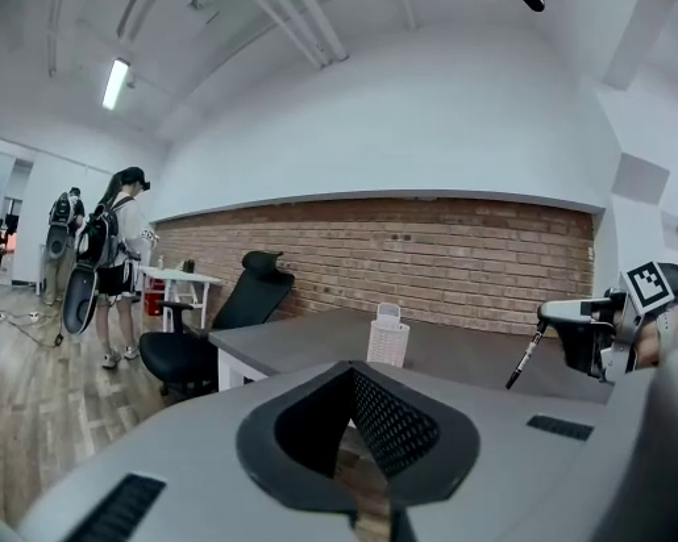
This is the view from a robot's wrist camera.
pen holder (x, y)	(389, 340)
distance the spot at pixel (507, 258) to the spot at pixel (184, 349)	1.72 meters
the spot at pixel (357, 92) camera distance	1.13 meters
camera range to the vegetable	vegetable not visible
